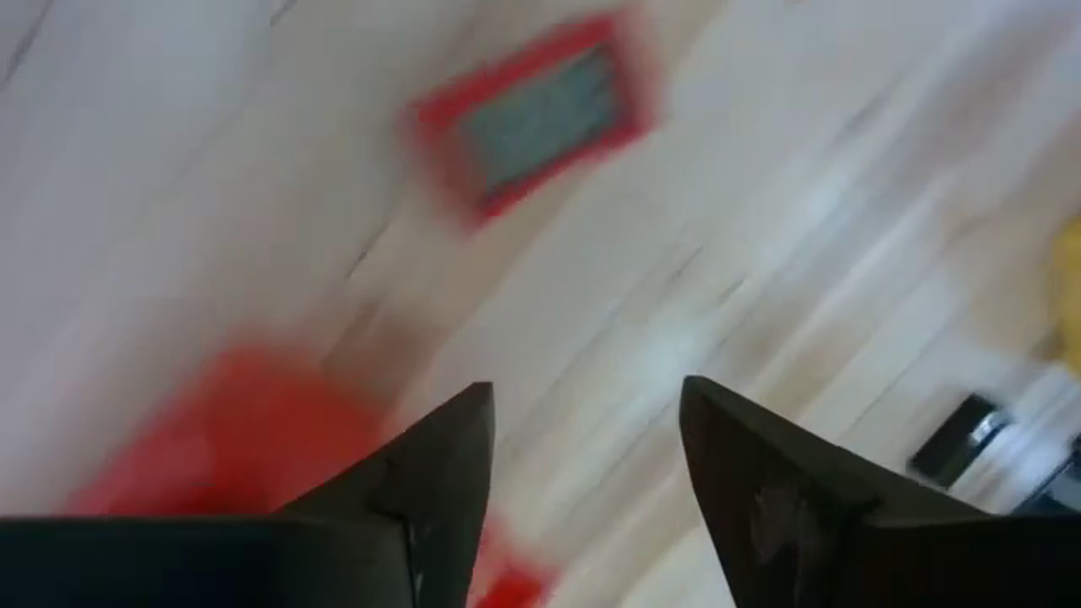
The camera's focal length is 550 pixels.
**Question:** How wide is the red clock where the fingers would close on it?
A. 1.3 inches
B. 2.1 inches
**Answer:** A. 1.3 inches

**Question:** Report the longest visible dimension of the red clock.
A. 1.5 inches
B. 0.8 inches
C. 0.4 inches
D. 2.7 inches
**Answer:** D. 2.7 inches

